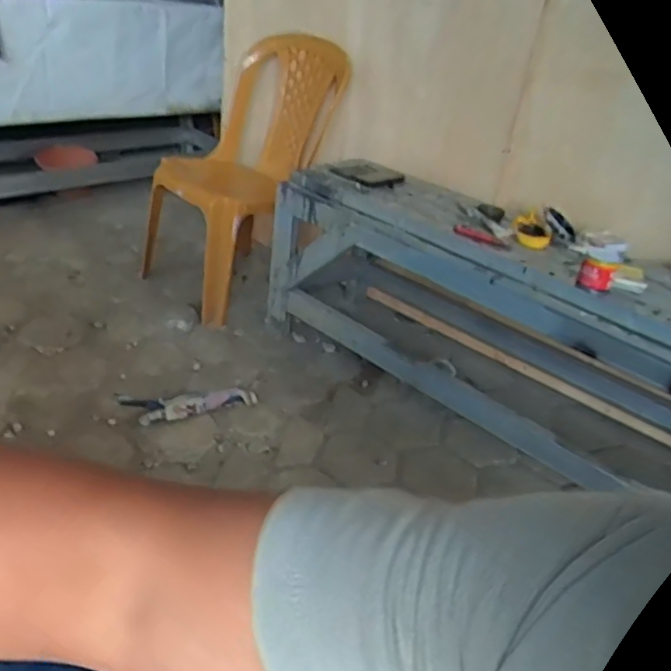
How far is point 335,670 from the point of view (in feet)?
0.851

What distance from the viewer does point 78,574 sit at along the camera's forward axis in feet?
0.951

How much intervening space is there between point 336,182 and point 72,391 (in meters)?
0.876

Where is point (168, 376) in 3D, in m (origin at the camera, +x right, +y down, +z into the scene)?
(-0.466, 0.114, 1.707)

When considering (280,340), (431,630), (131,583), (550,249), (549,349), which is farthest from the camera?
(280,340)

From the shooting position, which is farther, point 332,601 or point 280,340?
point 280,340

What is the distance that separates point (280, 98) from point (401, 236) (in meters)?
0.800

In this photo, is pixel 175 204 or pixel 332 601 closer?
pixel 332 601

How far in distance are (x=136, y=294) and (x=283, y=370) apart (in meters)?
0.718

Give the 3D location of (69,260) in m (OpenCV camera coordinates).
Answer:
(-0.951, -0.268, 2.179)

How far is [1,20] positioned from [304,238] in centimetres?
129.6

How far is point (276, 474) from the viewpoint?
1.457 meters

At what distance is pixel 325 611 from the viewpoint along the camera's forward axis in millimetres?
260

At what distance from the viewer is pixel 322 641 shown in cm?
25.9

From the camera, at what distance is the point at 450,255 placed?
4.466 feet

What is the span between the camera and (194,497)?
0.326 metres

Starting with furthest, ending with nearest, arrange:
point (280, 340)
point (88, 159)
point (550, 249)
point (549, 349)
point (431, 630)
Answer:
point (88, 159), point (280, 340), point (549, 349), point (550, 249), point (431, 630)

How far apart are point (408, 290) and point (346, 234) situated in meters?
0.435

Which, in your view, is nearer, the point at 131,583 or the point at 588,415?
the point at 131,583

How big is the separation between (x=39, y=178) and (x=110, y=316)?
102.0 centimetres

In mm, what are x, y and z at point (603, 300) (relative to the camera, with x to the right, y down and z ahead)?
(521, -67, 1184)

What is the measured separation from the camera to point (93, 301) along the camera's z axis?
186.1 centimetres

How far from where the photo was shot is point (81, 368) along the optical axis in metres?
1.601
